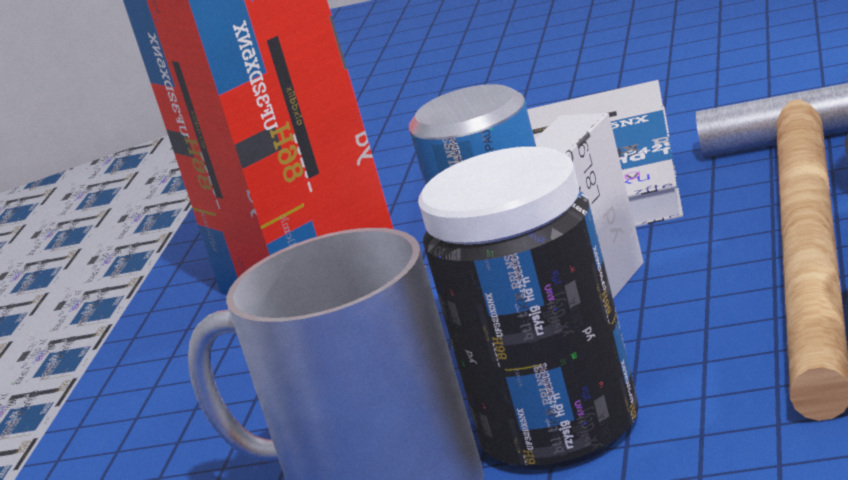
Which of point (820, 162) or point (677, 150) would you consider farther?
point (677, 150)

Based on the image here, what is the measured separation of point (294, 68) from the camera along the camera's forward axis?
98.7 cm

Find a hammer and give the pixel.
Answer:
(801, 230)

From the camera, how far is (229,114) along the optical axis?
3.173ft

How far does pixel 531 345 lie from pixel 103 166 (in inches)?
126.59

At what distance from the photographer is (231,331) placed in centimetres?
79.2

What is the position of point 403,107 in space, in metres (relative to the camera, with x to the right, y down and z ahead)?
(-0.014, -0.090, 1.283)

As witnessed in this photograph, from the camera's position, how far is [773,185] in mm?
1004

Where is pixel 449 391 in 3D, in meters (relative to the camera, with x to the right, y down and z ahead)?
(0.010, 0.062, 0.773)

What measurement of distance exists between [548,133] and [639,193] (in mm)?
95

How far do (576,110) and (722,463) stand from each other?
407 millimetres

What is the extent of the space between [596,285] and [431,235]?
0.233 ft

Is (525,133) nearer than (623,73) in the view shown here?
Yes

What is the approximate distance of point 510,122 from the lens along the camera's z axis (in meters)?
0.819

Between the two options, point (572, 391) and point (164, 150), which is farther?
point (164, 150)

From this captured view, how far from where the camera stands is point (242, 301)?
78.2cm

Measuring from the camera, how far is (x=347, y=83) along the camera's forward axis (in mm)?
1009

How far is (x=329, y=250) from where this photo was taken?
806 millimetres
